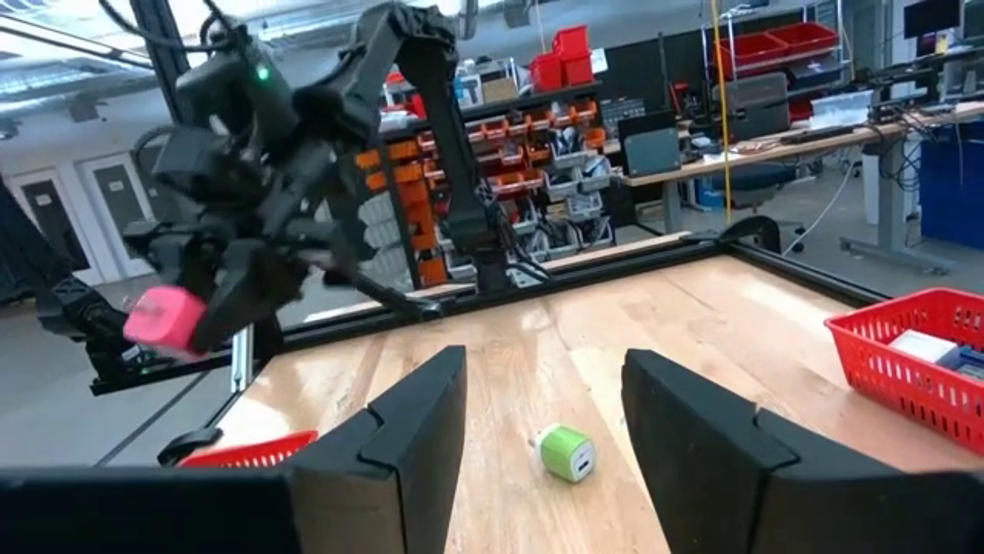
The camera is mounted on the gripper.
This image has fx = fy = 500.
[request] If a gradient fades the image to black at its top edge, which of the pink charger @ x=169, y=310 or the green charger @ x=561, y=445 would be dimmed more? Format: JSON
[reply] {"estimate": "the pink charger"}
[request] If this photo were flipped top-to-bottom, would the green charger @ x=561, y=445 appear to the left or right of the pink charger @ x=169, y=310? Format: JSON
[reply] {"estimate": "right"}
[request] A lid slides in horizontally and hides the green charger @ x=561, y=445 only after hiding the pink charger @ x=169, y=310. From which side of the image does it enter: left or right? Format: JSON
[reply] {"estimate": "left"}
